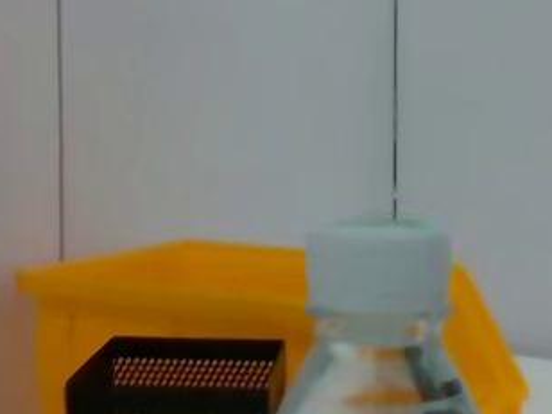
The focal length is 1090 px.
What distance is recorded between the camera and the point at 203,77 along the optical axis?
28.56 inches

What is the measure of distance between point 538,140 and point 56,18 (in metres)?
0.432

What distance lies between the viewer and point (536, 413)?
2.385ft

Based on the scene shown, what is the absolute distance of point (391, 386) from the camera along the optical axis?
0.235 meters

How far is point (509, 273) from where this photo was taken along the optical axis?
90.1 cm

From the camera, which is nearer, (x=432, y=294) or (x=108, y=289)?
(x=432, y=294)

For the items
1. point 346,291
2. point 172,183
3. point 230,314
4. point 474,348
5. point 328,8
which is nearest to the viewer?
point 346,291

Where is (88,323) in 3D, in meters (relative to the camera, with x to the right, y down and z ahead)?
(-0.090, 0.056, 0.527)

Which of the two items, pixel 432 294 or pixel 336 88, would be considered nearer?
pixel 432 294

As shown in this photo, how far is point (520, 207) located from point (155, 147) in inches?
13.53

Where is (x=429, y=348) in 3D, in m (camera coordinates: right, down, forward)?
(0.033, 0.031, 0.243)

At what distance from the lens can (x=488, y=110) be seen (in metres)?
0.897

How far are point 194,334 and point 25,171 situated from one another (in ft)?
0.525

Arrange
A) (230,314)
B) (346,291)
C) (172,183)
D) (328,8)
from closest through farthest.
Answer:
(346,291) < (230,314) < (172,183) < (328,8)

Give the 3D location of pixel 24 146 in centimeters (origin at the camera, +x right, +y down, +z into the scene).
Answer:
(-13.7, -3.3, 58.9)

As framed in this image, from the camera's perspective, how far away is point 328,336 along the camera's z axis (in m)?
0.241

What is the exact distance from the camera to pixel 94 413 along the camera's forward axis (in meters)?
0.378

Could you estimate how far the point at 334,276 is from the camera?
23.5 cm

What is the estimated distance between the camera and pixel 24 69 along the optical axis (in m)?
0.586

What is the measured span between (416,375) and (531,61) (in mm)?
677

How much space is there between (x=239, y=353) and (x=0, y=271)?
19.2 centimetres

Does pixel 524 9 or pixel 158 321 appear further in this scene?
pixel 524 9

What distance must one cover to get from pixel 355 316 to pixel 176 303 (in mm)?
266
